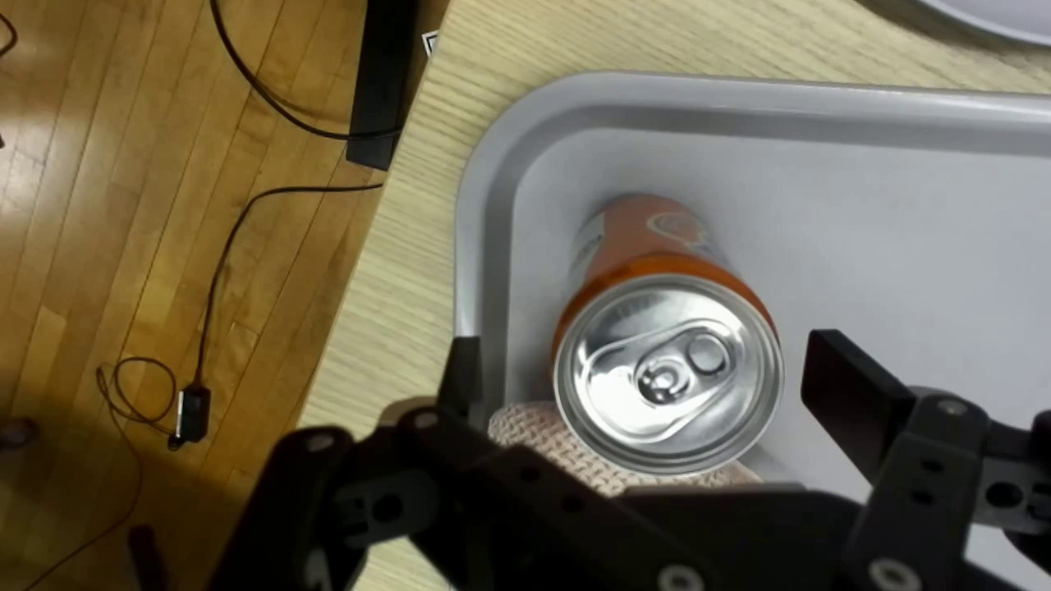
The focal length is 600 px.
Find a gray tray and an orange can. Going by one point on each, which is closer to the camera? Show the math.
Gray tray: at (866, 190), depth ≈ 22.2 cm
Orange can: at (669, 368), depth ≈ 14.3 cm
Comparison: 14.3 < 22.2
Answer: orange can
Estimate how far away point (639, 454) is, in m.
0.153
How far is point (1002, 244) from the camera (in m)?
0.222
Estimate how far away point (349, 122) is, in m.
0.899
